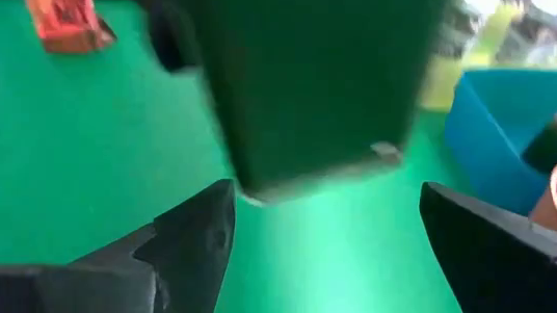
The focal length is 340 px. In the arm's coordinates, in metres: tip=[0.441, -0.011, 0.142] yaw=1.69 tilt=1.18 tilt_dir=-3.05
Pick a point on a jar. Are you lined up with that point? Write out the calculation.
Jar: at (316, 61)
Going straight down, the gripper lands: below the image
Error right in the image ≈ -0.012 m
Error up in the image ≈ -0.017 m, ignoring height (the point only appears above the landing spot because of the viewpoint)
Image right, in the arm's axes = (cos(yaw), sin(yaw)) = (cos(1.69), sin(1.69)) = (-0.119, 0.993)
Image up, in the arm's axes = (-sin(yaw), cos(yaw)) = (-0.993, -0.119)
Move = error right * image right + error up * image up = -0.012 * (-0.119, 0.993) + (-0.017) * (-0.993, -0.119) = (0.018, -0.010) m
New position = tip + move = (0.441, -0.011) + (0.018, -0.010) = (0.459, -0.021) m
Distance to move = sqrt(0.018^2 + (-0.010)^2) = 0.021 m
Lined up (within 0.02 m)? 0.021 >= 0.02, so no
